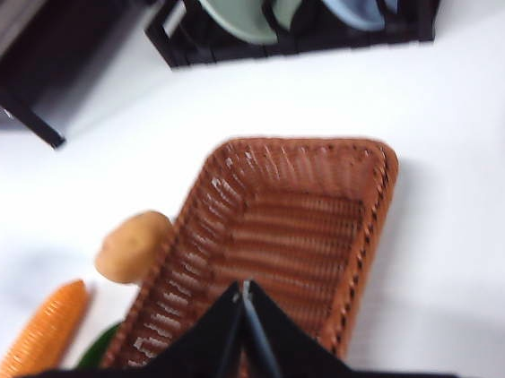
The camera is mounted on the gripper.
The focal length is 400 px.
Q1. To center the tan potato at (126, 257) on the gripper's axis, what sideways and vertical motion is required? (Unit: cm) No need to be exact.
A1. Move 11 centimetres to the left and 11 centimetres down.

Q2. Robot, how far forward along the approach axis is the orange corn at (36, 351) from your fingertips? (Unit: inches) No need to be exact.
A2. 9 inches in the pointing direction.

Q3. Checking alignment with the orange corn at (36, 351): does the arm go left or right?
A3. I'd say left.

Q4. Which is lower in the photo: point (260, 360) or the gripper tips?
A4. Point (260, 360) is lower in the photo.

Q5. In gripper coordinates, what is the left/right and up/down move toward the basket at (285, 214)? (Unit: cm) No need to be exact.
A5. The sideways and vertical offset from the gripper's axis to the basket at (285, 214) is 4 centimetres to the right and 8 centimetres down.

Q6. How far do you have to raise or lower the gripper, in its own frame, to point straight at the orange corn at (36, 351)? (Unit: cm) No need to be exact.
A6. You'd move 22 centimetres down.

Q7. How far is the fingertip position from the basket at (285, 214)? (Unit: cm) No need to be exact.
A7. roughly 28 centimetres

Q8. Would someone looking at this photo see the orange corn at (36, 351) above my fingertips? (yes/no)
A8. No.

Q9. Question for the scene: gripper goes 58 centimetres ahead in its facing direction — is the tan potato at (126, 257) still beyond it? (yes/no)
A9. no

